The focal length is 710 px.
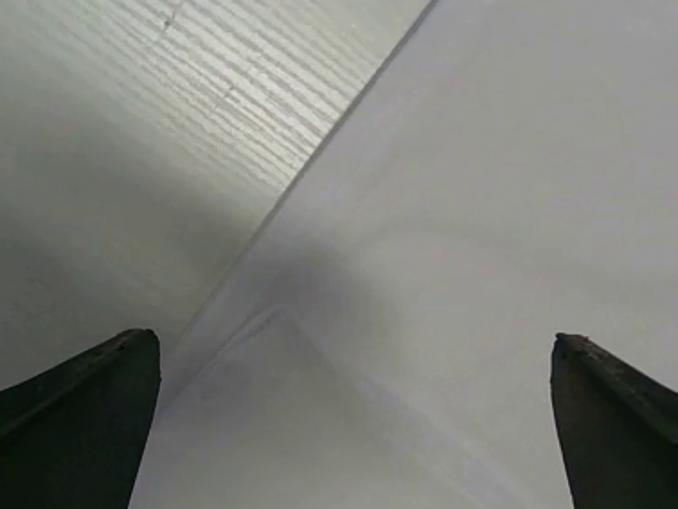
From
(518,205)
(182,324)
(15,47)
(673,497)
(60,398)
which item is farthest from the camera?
(518,205)

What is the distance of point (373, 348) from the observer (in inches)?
9.32

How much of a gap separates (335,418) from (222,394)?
3.9 cm

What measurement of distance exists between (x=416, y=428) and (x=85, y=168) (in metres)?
0.138

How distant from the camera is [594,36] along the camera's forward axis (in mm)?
238

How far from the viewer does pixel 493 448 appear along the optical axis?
0.849 feet

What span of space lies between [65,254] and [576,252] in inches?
6.72

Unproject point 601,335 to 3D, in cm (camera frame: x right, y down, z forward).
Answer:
(10.0, 3.1, 26.3)

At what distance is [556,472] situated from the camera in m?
0.269

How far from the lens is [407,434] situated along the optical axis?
24.7 centimetres

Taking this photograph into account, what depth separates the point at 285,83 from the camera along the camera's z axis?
212 mm

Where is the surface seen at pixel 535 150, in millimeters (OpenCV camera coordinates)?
(67, -36, 240)

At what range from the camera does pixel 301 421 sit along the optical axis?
23.4cm

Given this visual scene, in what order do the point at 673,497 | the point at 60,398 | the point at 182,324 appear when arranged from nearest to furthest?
the point at 673,497 < the point at 60,398 < the point at 182,324

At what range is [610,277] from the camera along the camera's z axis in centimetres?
25.9

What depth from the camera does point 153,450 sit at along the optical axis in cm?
22.2

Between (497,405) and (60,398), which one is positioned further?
(497,405)

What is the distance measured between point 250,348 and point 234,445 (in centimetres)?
3.3

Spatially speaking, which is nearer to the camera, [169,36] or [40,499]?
[40,499]

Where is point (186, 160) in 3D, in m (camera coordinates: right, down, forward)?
(-0.044, -0.027, 0.208)

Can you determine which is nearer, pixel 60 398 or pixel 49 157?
pixel 60 398

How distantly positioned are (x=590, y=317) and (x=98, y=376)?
0.194m

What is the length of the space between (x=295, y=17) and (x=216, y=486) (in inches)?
5.88
